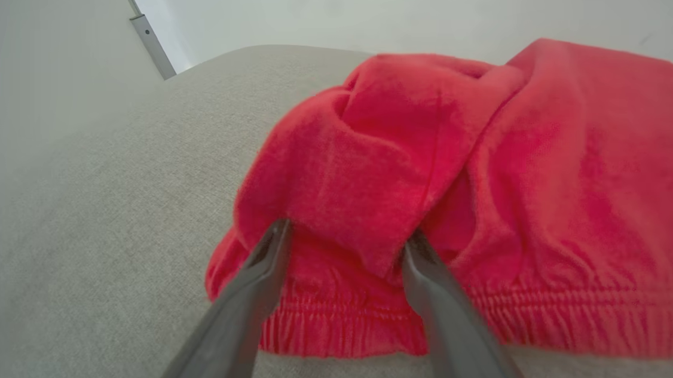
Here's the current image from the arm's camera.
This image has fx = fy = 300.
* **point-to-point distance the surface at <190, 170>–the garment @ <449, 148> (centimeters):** 19
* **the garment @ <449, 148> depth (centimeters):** 10
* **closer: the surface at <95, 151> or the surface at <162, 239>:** surface at <162, 239>
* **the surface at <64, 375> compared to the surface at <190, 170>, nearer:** surface at <64, 375>
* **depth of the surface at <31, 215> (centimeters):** 26
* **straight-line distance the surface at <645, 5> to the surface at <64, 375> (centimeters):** 58
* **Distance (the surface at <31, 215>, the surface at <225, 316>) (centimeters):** 31
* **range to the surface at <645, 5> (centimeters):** 30
